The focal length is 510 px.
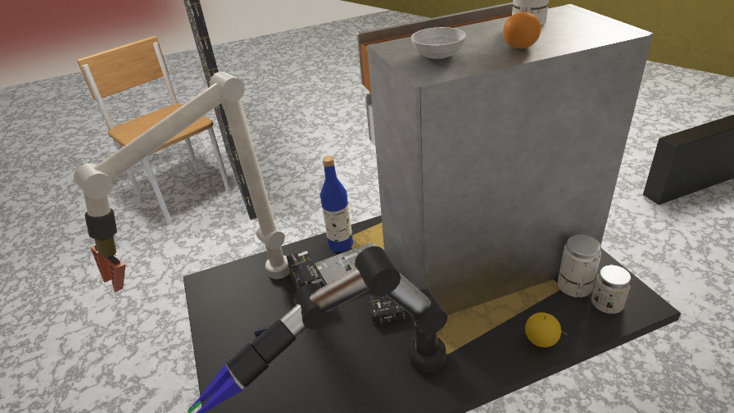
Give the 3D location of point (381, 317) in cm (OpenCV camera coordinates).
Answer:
(3.6, 27.8, 127.7)

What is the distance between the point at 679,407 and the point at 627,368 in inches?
7.59

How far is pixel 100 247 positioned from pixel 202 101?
375 mm

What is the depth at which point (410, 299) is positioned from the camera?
102.4 centimetres

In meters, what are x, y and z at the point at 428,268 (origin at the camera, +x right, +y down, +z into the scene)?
(0.140, 0.142, 1.173)

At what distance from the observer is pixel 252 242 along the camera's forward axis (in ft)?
8.584

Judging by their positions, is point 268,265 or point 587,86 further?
point 268,265

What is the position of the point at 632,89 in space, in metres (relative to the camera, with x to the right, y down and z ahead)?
(0.565, -0.248, 1.086)

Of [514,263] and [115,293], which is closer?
[514,263]

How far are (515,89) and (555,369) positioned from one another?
0.631 m

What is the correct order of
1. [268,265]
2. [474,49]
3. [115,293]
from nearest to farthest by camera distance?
[474,49] → [268,265] → [115,293]

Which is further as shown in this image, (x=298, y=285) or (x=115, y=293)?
(x=115, y=293)

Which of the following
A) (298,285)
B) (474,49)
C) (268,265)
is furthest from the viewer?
(268,265)

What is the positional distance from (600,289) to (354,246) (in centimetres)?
68.1

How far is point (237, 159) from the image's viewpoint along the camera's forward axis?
100.32 inches

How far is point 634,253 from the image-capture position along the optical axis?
7.611 ft

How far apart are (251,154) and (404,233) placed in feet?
1.350

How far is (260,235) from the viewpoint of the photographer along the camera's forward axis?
1388 mm

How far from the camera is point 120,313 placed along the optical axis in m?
2.286

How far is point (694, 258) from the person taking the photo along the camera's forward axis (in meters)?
2.264

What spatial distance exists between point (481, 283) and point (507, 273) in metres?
0.074

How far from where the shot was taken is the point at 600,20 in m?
1.113

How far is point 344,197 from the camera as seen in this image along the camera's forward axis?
142.9 centimetres
